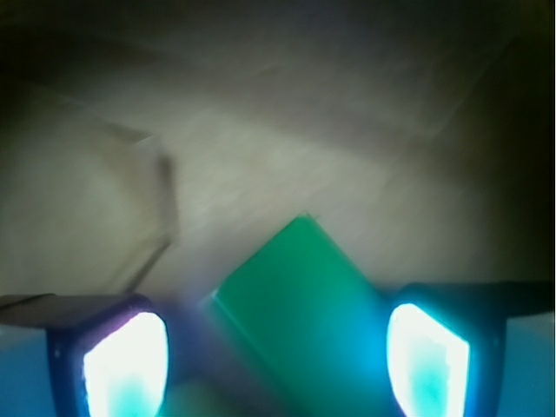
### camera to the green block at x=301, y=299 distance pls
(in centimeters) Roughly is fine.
The green block at x=301, y=299 sits about 11 centimeters away.

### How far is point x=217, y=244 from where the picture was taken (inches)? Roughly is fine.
It's roughly 5 inches from the lens.

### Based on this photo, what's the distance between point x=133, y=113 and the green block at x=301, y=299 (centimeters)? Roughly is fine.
Best guess: 10 centimeters.

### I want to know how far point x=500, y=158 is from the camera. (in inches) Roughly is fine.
Approximately 5 inches.

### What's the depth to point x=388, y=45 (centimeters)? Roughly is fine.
Close to 12 centimeters.

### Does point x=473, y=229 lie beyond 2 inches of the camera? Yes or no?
yes

